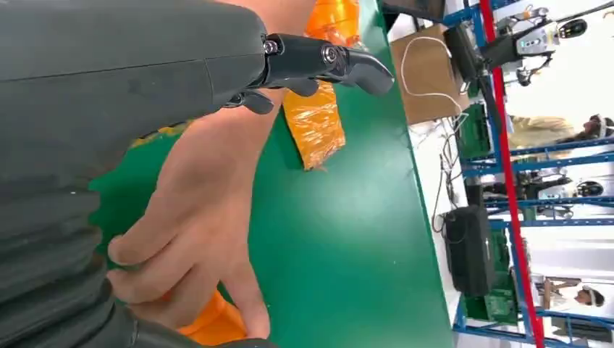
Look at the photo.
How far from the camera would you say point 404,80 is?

Roughly 29.5 inches

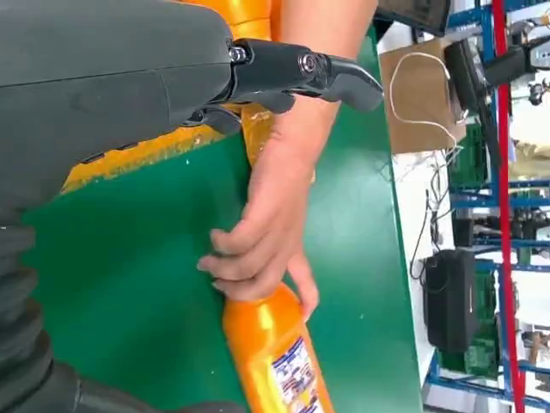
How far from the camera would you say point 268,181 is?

Roughly 13.1 inches

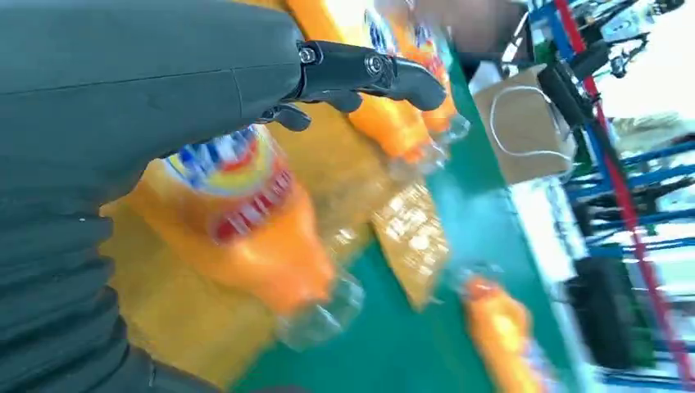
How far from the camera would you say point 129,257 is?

Roughly 7.9 inches

